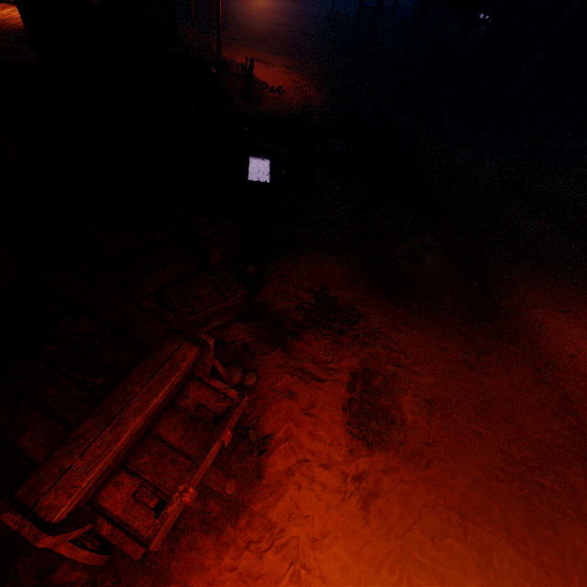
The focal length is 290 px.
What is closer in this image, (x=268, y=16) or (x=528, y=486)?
(x=528, y=486)

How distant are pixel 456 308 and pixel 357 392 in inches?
119

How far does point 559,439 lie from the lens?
14.8 feet

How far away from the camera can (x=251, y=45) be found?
1483 cm

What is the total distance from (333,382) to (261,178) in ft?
17.7

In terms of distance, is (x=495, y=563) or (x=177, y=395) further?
(x=495, y=563)

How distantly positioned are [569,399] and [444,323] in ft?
7.59

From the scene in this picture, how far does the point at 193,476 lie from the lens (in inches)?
82.9

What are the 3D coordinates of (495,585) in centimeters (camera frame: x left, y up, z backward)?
(-227, -328, -329)

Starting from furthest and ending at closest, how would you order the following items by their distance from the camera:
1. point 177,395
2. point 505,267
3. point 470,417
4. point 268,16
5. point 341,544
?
point 268,16
point 505,267
point 470,417
point 341,544
point 177,395

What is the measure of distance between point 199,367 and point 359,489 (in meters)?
2.50

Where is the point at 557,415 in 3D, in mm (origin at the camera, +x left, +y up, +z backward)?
(-4324, -1993, -4812)

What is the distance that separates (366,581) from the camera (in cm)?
312

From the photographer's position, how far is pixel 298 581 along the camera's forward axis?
3.01 metres

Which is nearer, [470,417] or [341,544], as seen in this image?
[341,544]

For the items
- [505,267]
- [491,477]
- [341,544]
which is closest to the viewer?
[341,544]

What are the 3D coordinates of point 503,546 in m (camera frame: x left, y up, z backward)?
(-2.53, -3.05, -3.54)

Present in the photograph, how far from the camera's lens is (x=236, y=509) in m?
3.22

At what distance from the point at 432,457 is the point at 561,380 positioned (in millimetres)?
3247

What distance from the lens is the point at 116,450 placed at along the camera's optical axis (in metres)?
2.17

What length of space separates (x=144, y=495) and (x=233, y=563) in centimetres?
138

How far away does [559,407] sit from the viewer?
491cm

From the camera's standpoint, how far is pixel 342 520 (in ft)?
11.1
